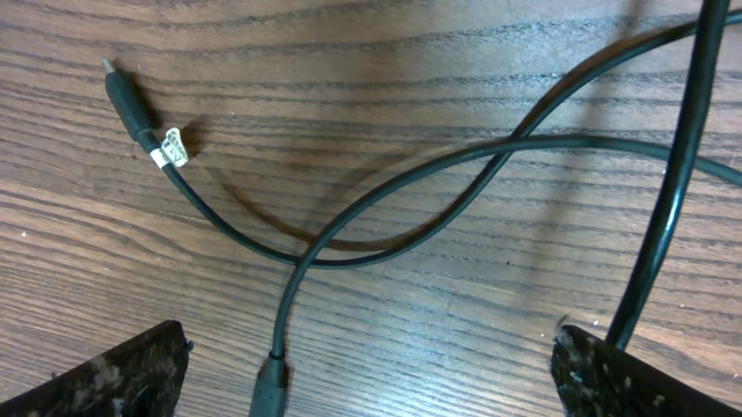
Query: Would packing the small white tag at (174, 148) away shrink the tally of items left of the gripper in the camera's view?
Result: yes
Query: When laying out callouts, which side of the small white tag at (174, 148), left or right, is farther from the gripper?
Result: left
